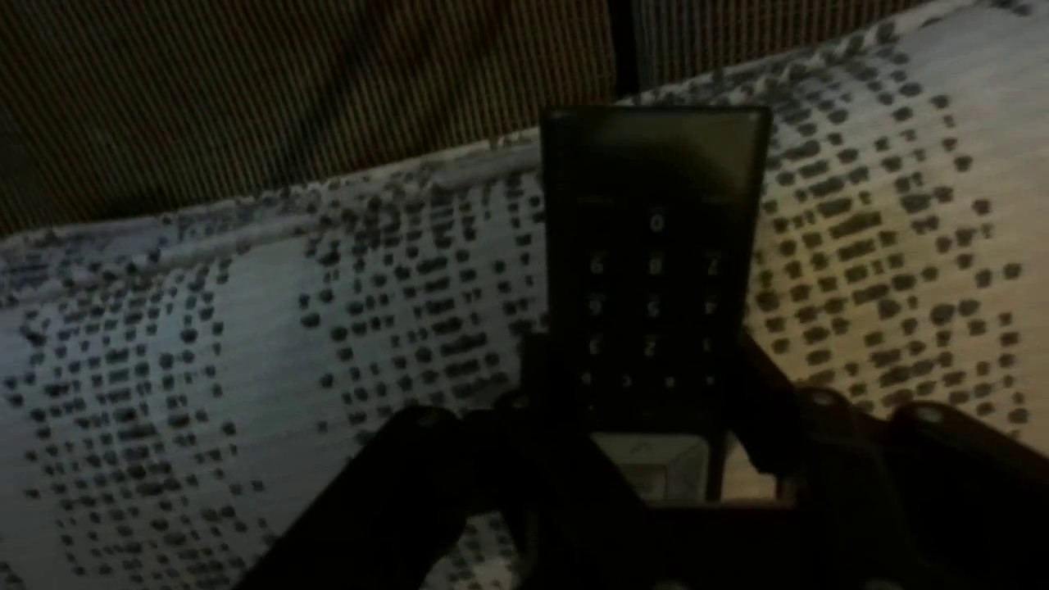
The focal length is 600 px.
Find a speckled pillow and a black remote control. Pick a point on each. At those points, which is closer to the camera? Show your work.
Speckled pillow: at (227, 330), depth ≈ 20.1 cm
Black remote control: at (653, 170), depth ≈ 12.7 cm
Comparison: 12.7 < 20.1
Answer: black remote control
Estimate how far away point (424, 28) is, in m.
0.300
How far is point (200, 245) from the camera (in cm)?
22.6
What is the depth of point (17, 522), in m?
0.226
